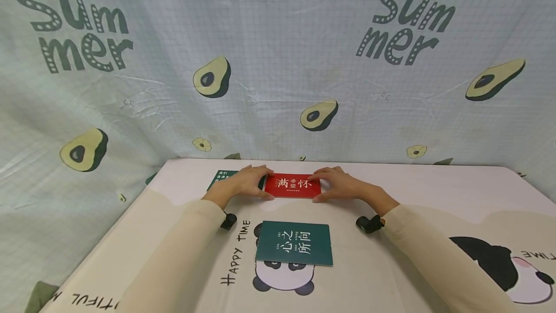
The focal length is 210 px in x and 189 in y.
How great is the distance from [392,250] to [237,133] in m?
0.461

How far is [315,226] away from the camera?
44.3 centimetres

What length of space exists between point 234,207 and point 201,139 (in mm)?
248

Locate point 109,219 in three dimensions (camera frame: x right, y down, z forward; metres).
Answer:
(-0.365, 0.149, 0.445)

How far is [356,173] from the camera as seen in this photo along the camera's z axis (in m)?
2.162

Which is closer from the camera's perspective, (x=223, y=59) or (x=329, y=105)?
(x=223, y=59)

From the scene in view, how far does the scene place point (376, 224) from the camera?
40.5 cm

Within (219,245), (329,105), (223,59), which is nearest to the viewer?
(219,245)

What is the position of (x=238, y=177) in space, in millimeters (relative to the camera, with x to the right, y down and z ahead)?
(-93, 49, 460)

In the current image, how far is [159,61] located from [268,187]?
39.8cm

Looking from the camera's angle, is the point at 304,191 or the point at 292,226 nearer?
the point at 292,226

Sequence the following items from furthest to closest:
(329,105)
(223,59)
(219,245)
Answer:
(329,105)
(223,59)
(219,245)

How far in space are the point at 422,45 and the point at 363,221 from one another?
41.2 centimetres

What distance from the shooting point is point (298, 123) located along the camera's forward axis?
556mm

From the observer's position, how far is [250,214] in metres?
0.470

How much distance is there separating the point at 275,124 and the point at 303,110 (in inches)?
3.34

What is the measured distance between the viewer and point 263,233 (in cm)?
43.1

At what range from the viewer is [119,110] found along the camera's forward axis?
1.469ft

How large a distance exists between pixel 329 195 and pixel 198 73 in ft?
1.382

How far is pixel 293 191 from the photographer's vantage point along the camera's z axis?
52.6cm

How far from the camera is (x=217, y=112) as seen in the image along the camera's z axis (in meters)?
0.527

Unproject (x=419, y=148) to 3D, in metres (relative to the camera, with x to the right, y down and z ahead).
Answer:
(0.383, -0.027, 0.573)
